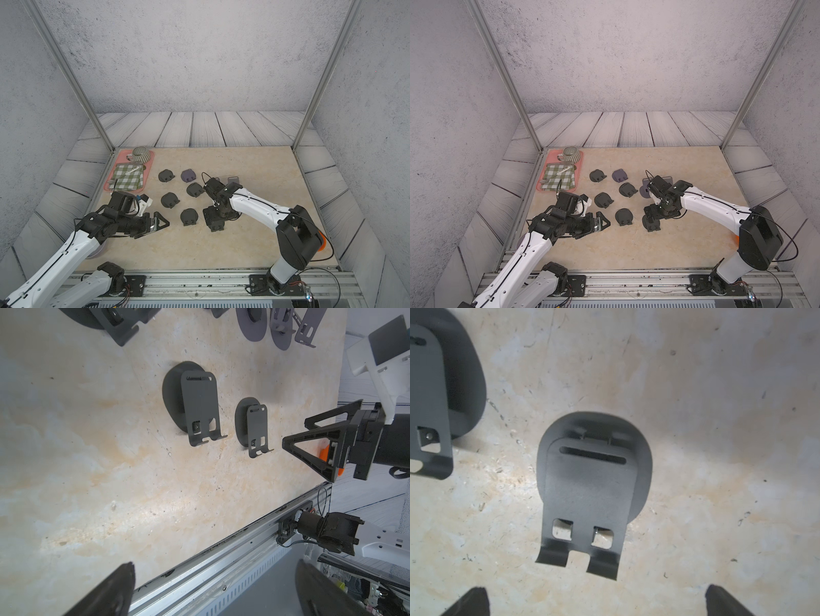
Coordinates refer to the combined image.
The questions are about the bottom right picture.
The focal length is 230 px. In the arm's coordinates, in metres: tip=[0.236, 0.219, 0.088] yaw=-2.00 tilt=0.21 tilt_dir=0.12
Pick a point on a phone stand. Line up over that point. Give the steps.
Phone stand: at (589, 492)
Spot straight below the gripper: (608, 515)
Error right in the picture ~ -0.013 m
Error up in the picture ~ 0.015 m
Picture right, in the arm's axes = (cos(yaw), sin(yaw)) = (cos(-2.00), sin(-2.00)) = (-0.416, -0.909)
Picture up, in the arm's axes = (-sin(yaw), cos(yaw)) = (0.909, -0.416)
Move = error right * picture right + error up * picture up = -0.013 * (-0.416, -0.909) + 0.015 * (0.909, -0.416) = (0.019, 0.006) m
New position = tip + move = (0.236, 0.219) + (0.019, 0.006) = (0.255, 0.225) m
Distance to move = sqrt(0.019**2 + 0.006**2) = 0.01992 m
Lined up before moving (within 0.02 m)? 0.01992 < 0.02, so yes
